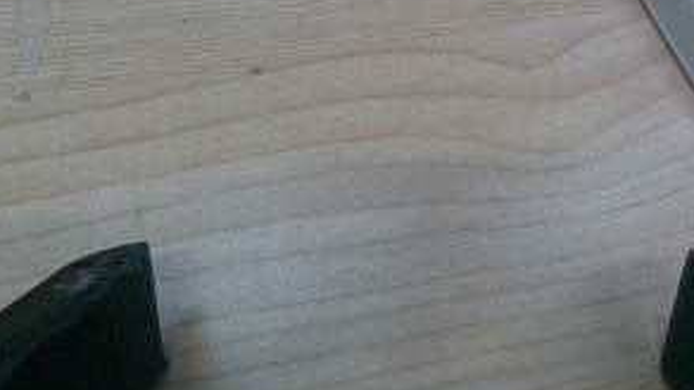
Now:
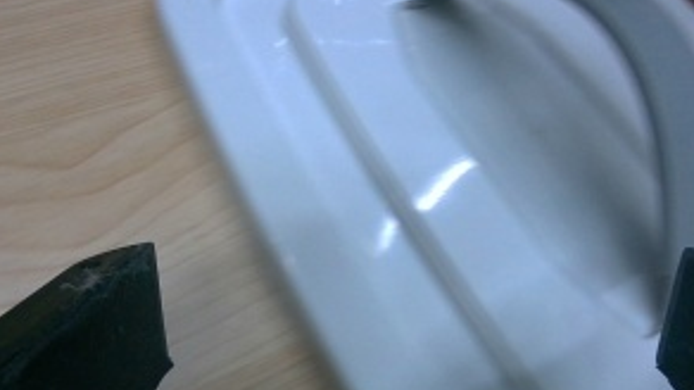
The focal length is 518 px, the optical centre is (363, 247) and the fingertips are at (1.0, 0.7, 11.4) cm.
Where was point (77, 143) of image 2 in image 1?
[534, 44]
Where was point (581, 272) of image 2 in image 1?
out of view
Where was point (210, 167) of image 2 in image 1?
[688, 95]
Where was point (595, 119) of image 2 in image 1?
out of view
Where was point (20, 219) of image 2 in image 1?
[482, 113]
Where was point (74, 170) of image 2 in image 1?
[535, 71]
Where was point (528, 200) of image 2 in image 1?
out of view
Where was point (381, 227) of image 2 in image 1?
out of view
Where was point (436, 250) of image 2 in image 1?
out of view
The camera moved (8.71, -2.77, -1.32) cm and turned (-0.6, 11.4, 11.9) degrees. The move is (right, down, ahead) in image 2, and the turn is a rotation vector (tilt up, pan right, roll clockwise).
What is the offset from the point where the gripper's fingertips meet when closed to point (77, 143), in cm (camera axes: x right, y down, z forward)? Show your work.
Same point in image 1: (534, 44)
Lens distortion: small
With the camera's turn undone = (534, 44) rotated by (0.6, -11.4, -11.9) degrees = (383, 26)
Parallax in x = 383 − 77 = 306 px
Pixels from centre = 383 − 363 = 20 px
Depth = (focal length × move right − pixels from centre × move ahead) ÷ parallax = (518 × 8.71 − 20 × (-1.32)) ÷ 306 = (4511.78 − (-26.4)) ÷ 306 = 4538.18 ÷ 306 = 14.8 cm
Right of the camera = (x − centre x) × depth ÷ focal length = (77 − 363) × 14.8 ÷ 518 = -8.2 cm
Down from the camera = (y − centre y) × depth ÷ focal length = (143 − 247) × 14.8 ÷ 518 = -3.0 cm
Offset = (right, down, depth) − fingertips = (-8.2, -3.0, 14.8) − (1.0, 0.7, 11.4) = (-9.2, -3.7, 3.4) cm
If I closed now, would that point be between the fingertips? no
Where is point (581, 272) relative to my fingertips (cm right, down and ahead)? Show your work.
Same point in image 1: out of view, so can't triangulate
Estimated depth ≈ 14.6 cm
Right of the camera = (x − centre x) × depth ÷ focal length = (581 − 363) × 14.6 ÷ 518 = 6.1 cm
Down from the camera = (y − centre y) × depth ÷ focal length = (272 − 247) × 14.6 ÷ 518 = 0.7 cm
Offset = (right, down, depth) − fingertips = (6.1, 0.7, 14.6) − (1.0, 0.7, 11.4) = (5.1, 0.0, 3.2) cm
If I closed now, would that point be between the fingertips? no
